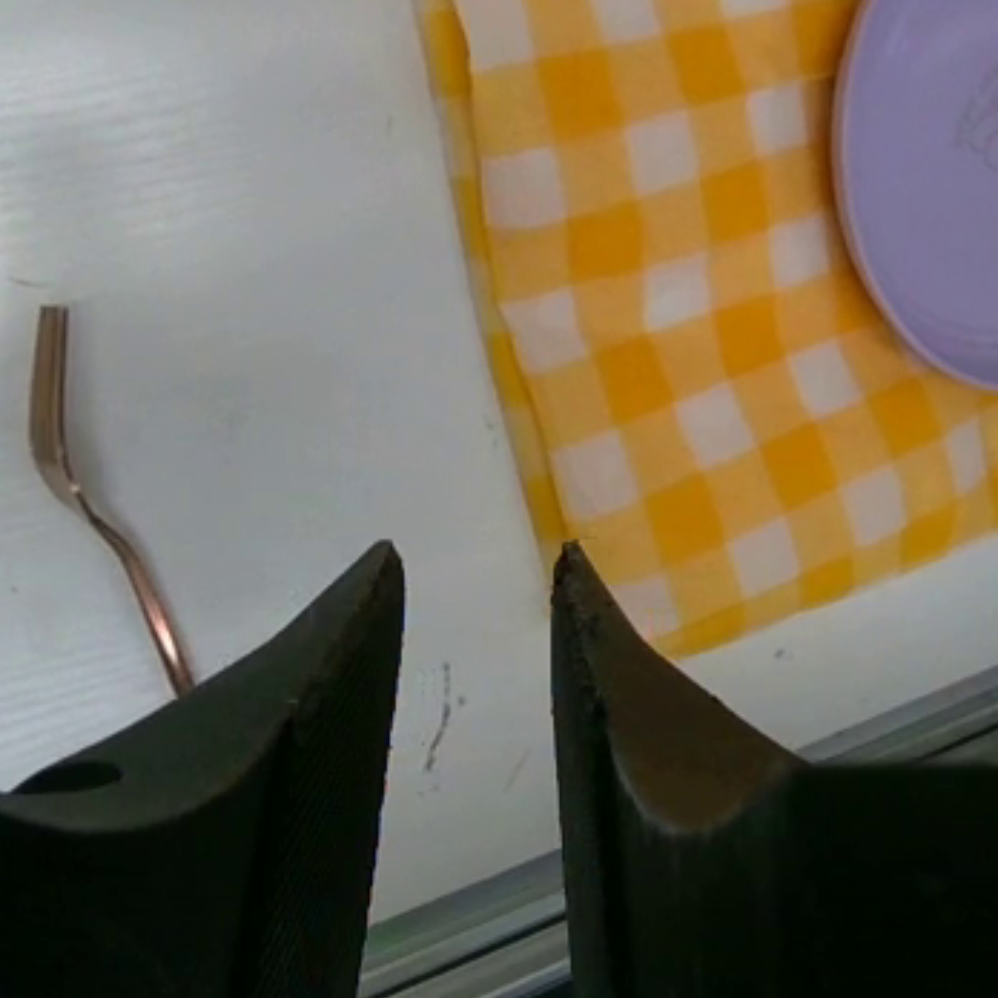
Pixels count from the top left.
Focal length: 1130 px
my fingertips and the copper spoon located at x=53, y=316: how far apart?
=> Around 21.9 centimeters to the copper spoon located at x=53, y=316.
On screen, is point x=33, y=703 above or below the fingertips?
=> In the photo, point x=33, y=703 is below the fingertips.
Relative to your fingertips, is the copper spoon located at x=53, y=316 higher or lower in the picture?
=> The copper spoon located at x=53, y=316 is higher in the picture.
